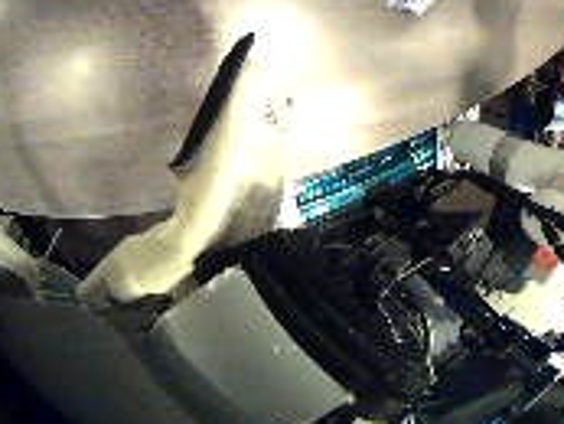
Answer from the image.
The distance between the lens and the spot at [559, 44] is 0.28 metres.
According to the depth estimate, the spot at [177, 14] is 0.17 metres from the camera.
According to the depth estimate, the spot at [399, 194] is 0.50 metres from the camera.
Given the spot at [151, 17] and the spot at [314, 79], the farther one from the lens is the spot at [314, 79].
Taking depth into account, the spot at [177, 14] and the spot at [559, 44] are 0.85 metres apart.
